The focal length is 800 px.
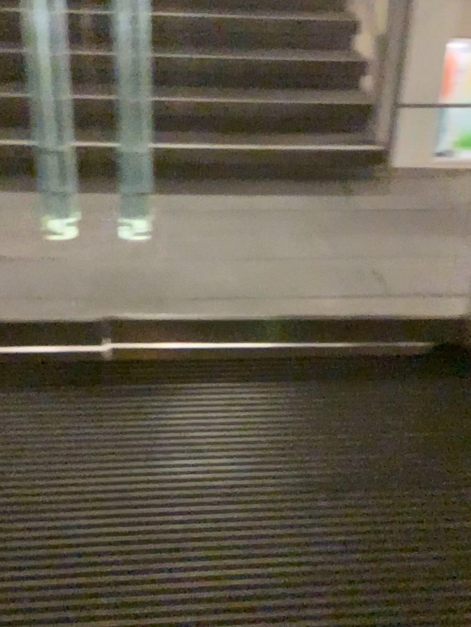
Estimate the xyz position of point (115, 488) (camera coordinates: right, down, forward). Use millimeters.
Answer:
(-312, 454, 2063)

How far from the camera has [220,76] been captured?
4609 millimetres

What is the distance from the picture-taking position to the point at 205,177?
4246 millimetres

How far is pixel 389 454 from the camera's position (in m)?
2.23

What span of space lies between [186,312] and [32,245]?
92 cm

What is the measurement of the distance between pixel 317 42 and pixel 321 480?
133 inches

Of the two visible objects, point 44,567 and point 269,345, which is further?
point 269,345

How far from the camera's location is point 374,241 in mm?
3598

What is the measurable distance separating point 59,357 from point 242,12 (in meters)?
2.99

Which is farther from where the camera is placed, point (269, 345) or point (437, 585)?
point (269, 345)

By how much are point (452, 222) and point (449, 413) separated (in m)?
1.62

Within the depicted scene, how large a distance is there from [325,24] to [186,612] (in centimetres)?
398

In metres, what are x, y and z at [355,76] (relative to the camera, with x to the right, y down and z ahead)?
(0.70, -1.37, 4.76)

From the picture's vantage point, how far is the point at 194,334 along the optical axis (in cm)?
274

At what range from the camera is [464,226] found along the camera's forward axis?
379cm

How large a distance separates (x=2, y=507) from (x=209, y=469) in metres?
0.54

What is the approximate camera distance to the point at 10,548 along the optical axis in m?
1.86

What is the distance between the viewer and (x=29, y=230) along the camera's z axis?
11.7 ft

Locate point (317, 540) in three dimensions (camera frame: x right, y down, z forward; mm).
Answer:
(201, 554, 1921)

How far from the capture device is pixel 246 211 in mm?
3893
